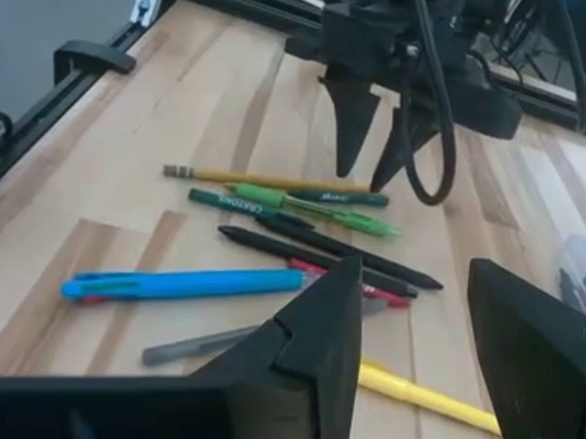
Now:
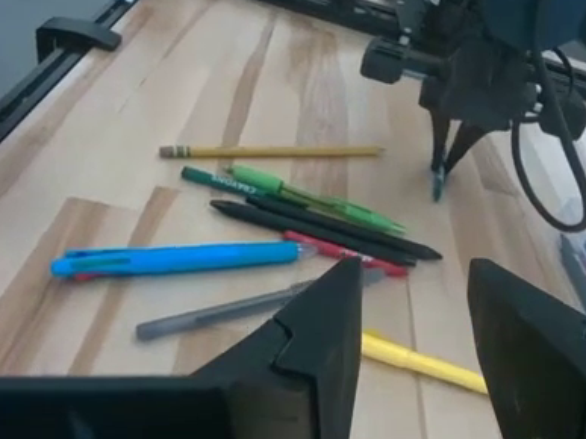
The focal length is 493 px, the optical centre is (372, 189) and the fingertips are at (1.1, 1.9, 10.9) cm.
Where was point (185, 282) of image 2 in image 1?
[191, 307]
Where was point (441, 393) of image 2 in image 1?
[439, 427]
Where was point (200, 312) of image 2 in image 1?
[205, 339]
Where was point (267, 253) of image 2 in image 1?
[272, 280]
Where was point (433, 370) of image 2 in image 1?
[432, 403]
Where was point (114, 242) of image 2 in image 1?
[122, 266]
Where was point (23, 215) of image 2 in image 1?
[35, 236]
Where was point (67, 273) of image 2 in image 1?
[76, 295]
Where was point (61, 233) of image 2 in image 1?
[71, 255]
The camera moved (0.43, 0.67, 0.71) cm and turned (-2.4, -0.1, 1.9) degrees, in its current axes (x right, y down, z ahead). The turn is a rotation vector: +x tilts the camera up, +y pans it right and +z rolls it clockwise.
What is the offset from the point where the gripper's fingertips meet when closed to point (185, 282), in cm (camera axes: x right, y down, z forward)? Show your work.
Match in image 1: (191, 307)
Lens distortion: small
Corrected for the turn = (191, 307) rotated by (2.4, 0.1, -1.9) degrees = (197, 291)
Shift in x = 197 - 185 = 12 px
Pixels from centre = 197 - 372 = -175 px
Depth = (focal length * move right - pixels from centre * move ahead) / shift = (493 * 0.43 - (-175) * 0.71) / 12 = (211.99 - (-124.25)) / 12 = 336.24 / 12 = 28.0 cm
Right of the camera = (x - centre x) * depth / focal length = (185 - 372) * 28.0 / 493 = -10.6 cm
Down from the camera = (y - centre y) * depth / focal length = (282 - 189) * 28.0 / 493 = 5.3 cm
From the fingertips = (right, down, depth) - fingertips = (-10.6, 5.3, 28.0) - (1.1, 1.9, 10.9) = (-11.7, 3.4, 17.1) cm
Between the fingers? no
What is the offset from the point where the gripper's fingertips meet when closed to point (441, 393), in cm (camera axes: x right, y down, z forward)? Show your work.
Match in image 1: (439, 427)
Lens distortion: small
Corrected for the turn = (439, 427) rotated by (2.4, 0.1, -1.9) degrees = (446, 400)
Shift in y = 400 - 393 = 7 px, too small to triangulate
Depth by eye ≈ 27.9 cm
Right of the camera = (x - centre x) * depth / focal length = (441 - 372) * 27.9 / 493 = 3.9 cm
Down from the camera = (y - centre y) * depth / focal length = (393 - 189) * 27.9 / 493 = 11.5 cm
From the fingertips = (right, down, depth) - fingertips = (3.9, 11.5, 27.9) - (1.1, 1.9, 10.9) = (2.8, 9.6, 17.0) cm
Between the fingers? no
